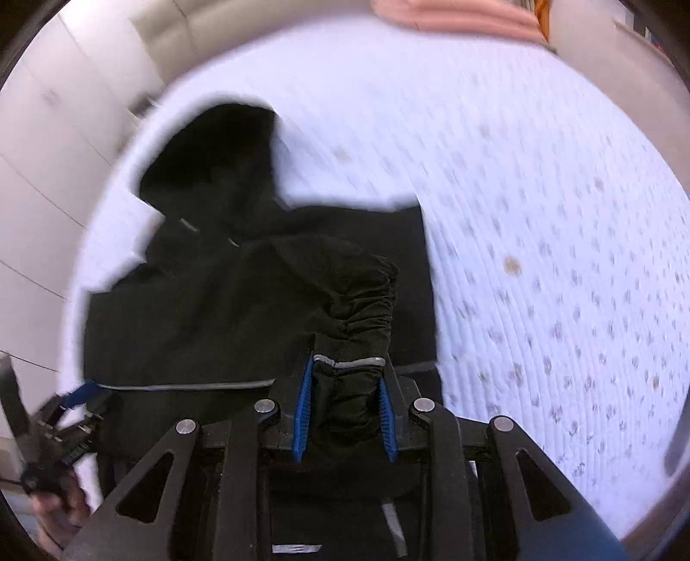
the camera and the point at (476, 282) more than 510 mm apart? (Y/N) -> N
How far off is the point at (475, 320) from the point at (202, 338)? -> Approx. 240 mm
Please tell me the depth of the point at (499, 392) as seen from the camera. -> Approx. 181 mm
